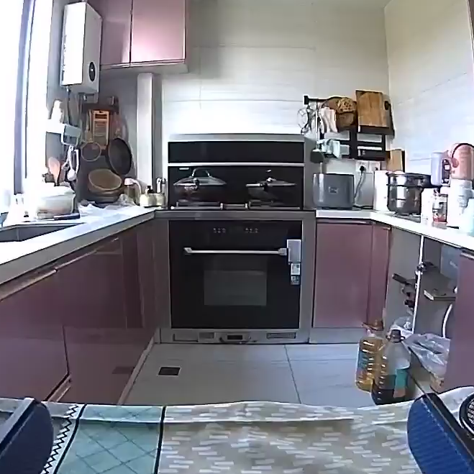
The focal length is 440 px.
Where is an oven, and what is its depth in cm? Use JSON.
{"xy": [239, 275], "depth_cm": 255.2}
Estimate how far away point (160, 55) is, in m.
2.55
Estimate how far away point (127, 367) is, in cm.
196.1
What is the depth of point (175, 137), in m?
2.83
